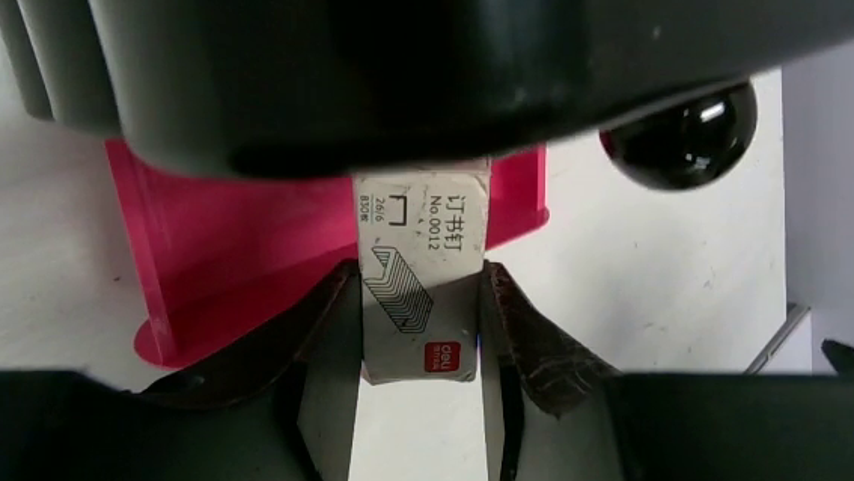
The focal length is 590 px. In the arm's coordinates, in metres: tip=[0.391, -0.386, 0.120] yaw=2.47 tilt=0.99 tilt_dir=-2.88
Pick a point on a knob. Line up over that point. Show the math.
Knob: pixel (681, 148)
Going straight down, the gripper lands at: (422, 274)
Offset right in the picture: about 0.022 m
Offset up in the picture: about 0.034 m
Picture right, in the arm's axes = (cos(yaw), sin(yaw)) = (cos(2.47), sin(2.47)) = (-0.783, 0.622)
Picture up, in the arm's axes = (-sin(yaw), cos(yaw)) = (-0.622, -0.783)
Move = offset right * picture right + offset up * picture up = 0.022 * (-0.783, 0.622) + 0.034 * (-0.622, -0.783) = (-0.038, -0.013) m
New position = tip + move = (0.391, -0.386) + (-0.038, -0.013) = (0.353, -0.399) m
Length of the move = sqrt((-0.038)^2 + (-0.013)^2) = 0.040 m
Lined up already (within 0.02 m)? 0.040 >= 0.02, so no
